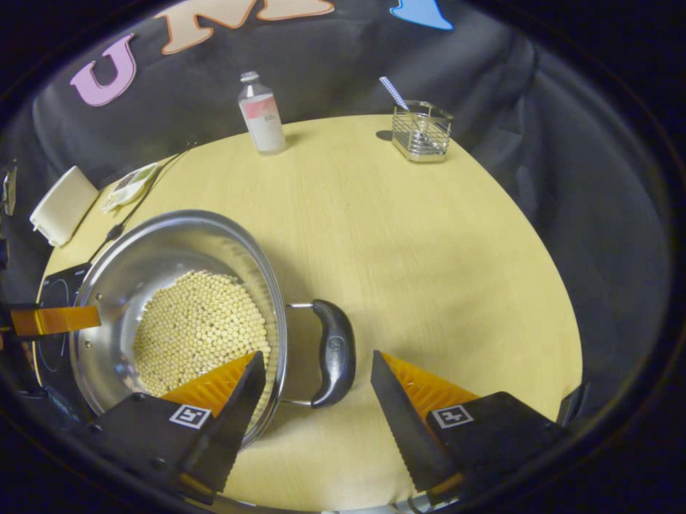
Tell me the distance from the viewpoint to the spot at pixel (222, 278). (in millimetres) Close to 218 mm.
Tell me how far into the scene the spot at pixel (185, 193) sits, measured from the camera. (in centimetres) That's 34.3 cm.
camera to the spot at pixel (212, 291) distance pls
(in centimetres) It's roughly 21.2 cm from the lens.
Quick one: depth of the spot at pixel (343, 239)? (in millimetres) 257 mm or so.
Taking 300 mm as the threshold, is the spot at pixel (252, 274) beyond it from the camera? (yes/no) no
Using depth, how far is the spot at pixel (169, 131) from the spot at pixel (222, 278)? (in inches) Estimated: 22.2 in.
